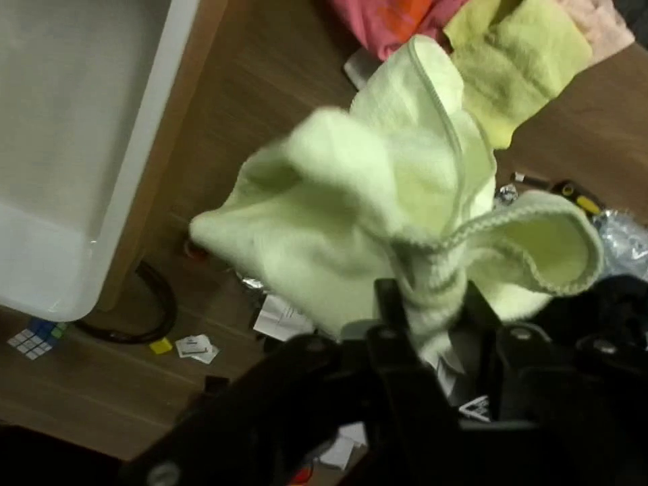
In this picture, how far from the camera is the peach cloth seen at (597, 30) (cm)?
63.3 centimetres from the camera.
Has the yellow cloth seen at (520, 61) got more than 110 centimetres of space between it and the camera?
No.
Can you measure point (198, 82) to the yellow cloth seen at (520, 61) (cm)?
They're about 39.5 centimetres apart.
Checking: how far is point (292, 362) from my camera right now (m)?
I'd say 0.114 metres.
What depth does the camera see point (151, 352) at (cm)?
I'd estimate 93.2 centimetres.
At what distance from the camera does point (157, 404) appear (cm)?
Roughly 100.7 centimetres from the viewpoint.
